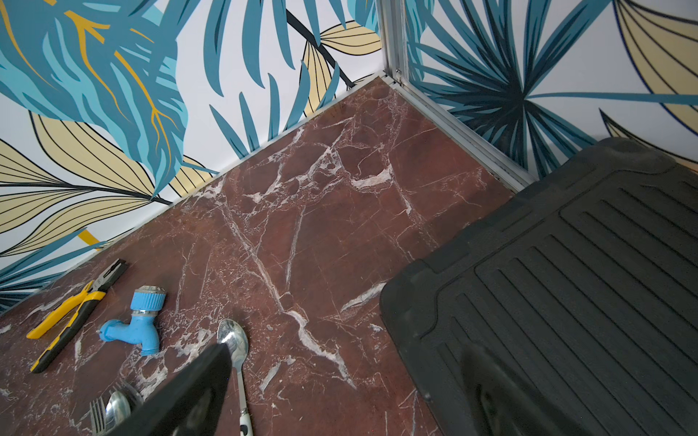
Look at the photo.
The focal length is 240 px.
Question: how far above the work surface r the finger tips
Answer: 0.194 meters.

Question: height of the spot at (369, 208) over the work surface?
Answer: 0.000 meters.

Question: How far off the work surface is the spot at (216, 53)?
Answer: 0.145 meters.

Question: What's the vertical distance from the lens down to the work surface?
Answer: 0.298 meters.

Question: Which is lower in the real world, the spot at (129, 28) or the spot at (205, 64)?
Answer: The spot at (205, 64).

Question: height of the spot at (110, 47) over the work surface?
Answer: 0.208 meters.

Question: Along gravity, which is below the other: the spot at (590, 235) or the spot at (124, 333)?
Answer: The spot at (124, 333).

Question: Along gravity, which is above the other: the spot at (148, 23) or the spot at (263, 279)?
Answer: The spot at (148, 23).

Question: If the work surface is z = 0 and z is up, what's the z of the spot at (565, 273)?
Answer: 0.078 meters.

